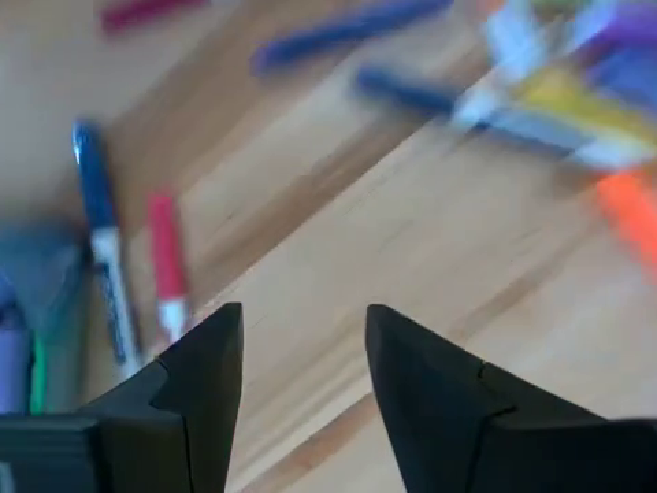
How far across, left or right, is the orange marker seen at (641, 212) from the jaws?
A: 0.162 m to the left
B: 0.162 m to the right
B
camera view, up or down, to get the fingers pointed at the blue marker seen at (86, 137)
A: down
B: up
B
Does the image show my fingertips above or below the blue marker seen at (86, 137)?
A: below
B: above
A
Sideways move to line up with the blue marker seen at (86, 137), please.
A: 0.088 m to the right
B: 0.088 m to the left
B
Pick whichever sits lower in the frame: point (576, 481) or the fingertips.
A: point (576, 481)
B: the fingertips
A
